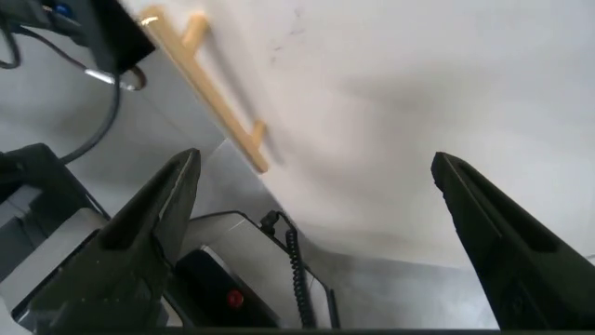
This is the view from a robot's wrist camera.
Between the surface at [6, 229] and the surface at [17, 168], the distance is 3.4 in.
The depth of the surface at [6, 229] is 16.1 in.
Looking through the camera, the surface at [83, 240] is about 15.1 in away.
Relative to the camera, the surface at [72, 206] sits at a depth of 16.6 in.
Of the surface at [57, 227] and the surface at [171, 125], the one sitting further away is the surface at [171, 125].
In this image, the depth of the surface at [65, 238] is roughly 15.3 in.
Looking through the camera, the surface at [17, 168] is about 17.1 in away.
